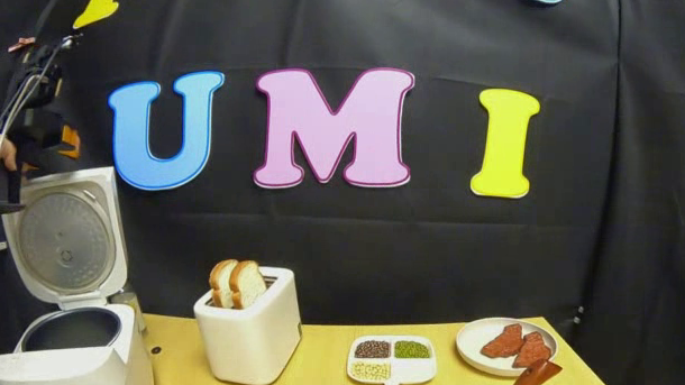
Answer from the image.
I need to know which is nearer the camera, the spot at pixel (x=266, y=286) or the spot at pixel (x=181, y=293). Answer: The spot at pixel (x=266, y=286)
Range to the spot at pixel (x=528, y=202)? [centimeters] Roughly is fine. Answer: 87 centimeters
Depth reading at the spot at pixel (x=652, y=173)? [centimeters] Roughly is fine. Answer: 72 centimeters
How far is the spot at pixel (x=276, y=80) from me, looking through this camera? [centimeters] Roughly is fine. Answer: 81 centimeters
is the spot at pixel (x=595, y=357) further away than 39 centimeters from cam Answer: Yep
